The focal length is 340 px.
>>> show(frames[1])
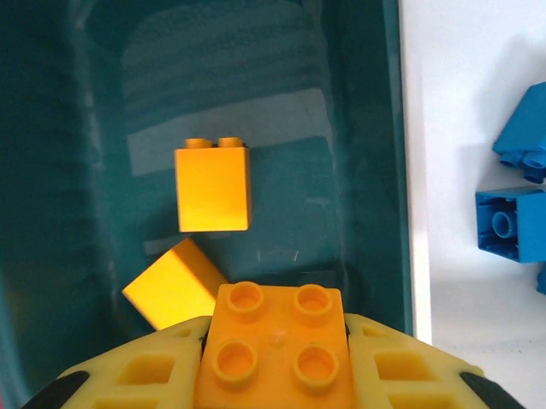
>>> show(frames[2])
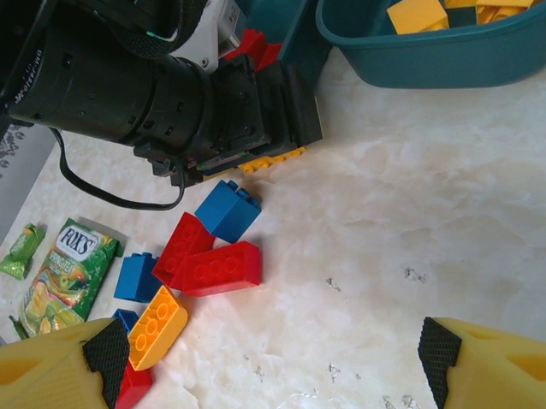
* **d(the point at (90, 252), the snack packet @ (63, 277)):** 4.1 cm.
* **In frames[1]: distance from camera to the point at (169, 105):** 18.5 cm.
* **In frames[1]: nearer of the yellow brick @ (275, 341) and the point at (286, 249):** The yellow brick @ (275, 341).
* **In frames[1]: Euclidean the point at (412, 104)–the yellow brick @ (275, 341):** 9.1 cm.
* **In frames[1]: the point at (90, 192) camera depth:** 18.7 cm.
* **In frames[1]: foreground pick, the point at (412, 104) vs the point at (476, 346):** The point at (412, 104).
